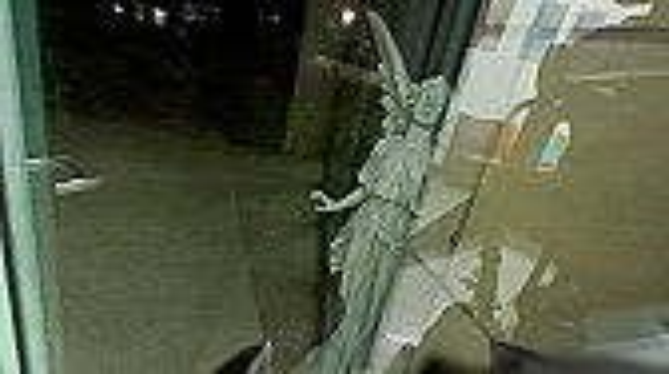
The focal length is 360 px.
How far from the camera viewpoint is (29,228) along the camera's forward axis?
75.2cm
